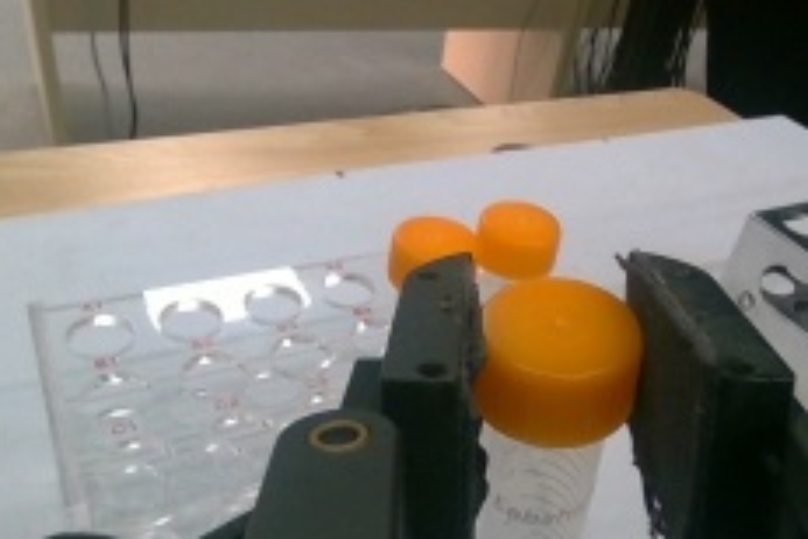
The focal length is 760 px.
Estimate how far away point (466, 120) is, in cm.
55.9
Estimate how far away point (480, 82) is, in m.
2.266
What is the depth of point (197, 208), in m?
0.379
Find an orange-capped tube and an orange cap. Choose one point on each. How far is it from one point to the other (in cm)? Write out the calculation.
Orange-capped tube: pixel (428, 236), depth ≈ 17.4 cm
Orange cap: pixel (515, 225), depth ≈ 18.5 cm
Gap across the image ≈ 2.1 cm
Depth gap = 18.5 − 17.4 = 1.1 cm
Distance = √(gap across the image² + depth gap²) = √(2.1² + 1.1²) = 2.4 cm
